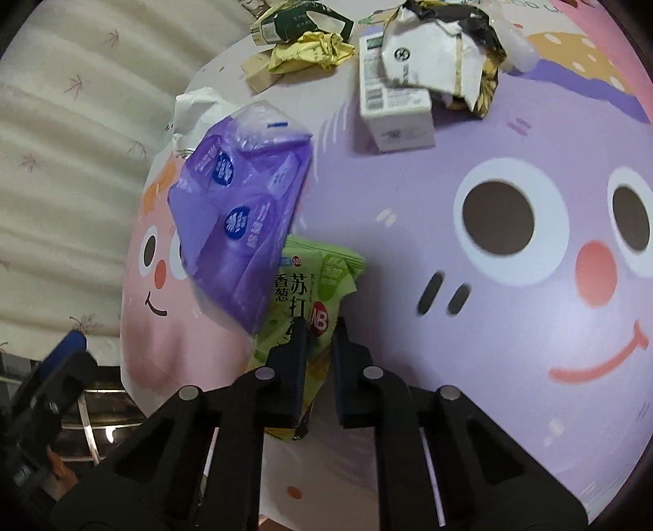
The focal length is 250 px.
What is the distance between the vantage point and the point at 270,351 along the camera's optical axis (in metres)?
0.091

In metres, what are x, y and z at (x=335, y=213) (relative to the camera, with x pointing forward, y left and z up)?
(0.143, -0.009, 0.025)

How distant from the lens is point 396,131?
0.371ft

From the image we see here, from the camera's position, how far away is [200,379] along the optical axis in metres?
0.176

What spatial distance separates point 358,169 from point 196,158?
10.7 cm

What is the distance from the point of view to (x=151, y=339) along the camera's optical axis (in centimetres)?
23.3

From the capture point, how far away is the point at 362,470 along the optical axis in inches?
3.95

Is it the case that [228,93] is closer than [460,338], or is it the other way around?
[460,338]

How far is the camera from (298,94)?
0.620ft

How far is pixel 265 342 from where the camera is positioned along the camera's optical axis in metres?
0.124

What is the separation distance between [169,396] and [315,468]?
17.9 cm

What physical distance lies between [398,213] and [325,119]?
96 millimetres

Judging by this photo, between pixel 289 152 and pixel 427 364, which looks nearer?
pixel 427 364

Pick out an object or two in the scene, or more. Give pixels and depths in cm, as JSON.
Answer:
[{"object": "green snack packet", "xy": [314, 286], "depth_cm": 11.6}, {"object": "purple plastic bag", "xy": [241, 221], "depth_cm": 13.6}]

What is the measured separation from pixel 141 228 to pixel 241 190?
27.9cm

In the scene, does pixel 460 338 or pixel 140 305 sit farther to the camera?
pixel 140 305

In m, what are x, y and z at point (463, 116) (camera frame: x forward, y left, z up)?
(0.114, -0.085, 0.083)

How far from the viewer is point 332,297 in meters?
0.110
